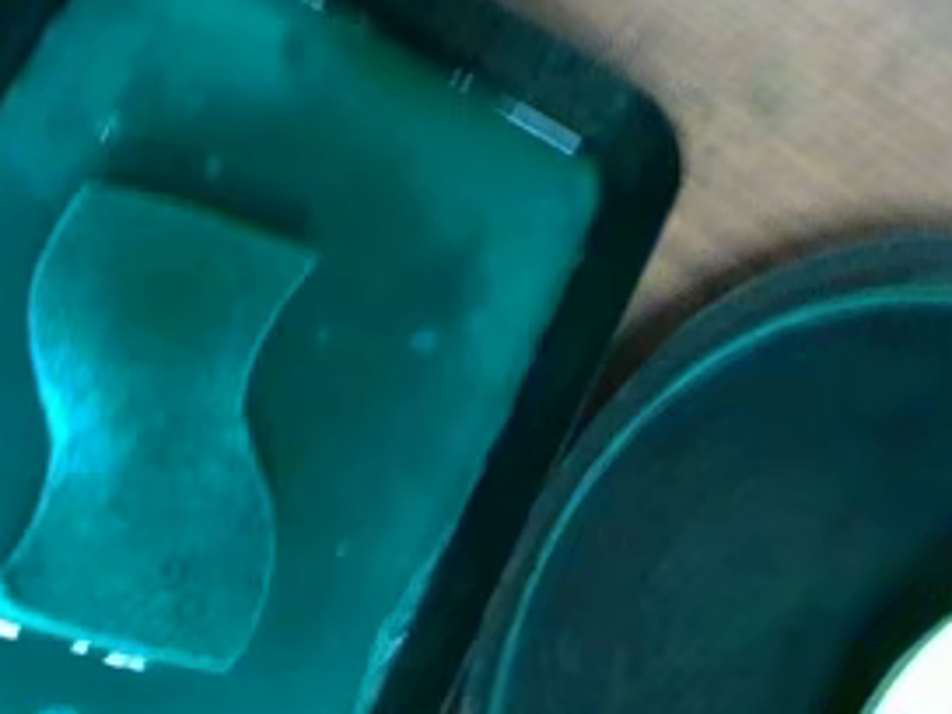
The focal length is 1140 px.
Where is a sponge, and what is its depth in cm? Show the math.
Location: (138, 572)
Opposite edges: (115, 652), (187, 203)
Size in the image = √((187 - 115)² + (652 - 203)²) = 455 px
Actual size ≈ 12.2 cm
Depth = focal length × actual size / size in the image = 1140 × 12.2 / 455 = 30.6 cm
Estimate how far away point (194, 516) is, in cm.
30.5
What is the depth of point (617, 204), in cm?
34.5
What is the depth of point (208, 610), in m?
0.302
